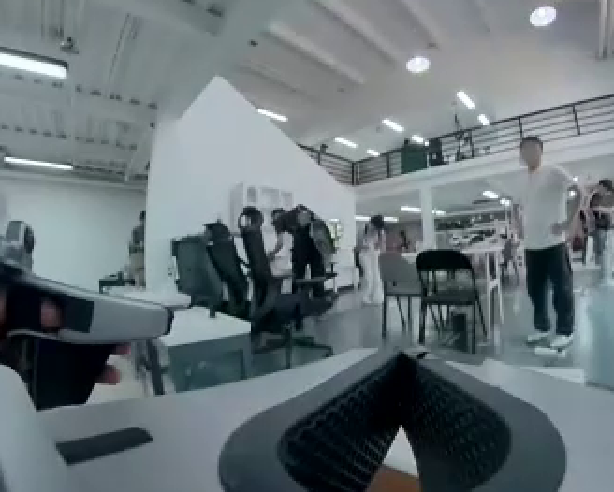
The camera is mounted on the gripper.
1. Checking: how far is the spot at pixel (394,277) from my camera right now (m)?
approx. 2.26 metres
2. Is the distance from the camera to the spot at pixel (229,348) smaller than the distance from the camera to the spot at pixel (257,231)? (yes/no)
yes
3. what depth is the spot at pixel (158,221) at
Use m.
approx. 3.05 metres
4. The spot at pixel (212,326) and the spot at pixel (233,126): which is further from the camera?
the spot at pixel (233,126)
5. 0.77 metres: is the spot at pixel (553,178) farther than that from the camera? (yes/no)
yes
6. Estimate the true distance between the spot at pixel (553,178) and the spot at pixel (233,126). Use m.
approx. 4.06 metres
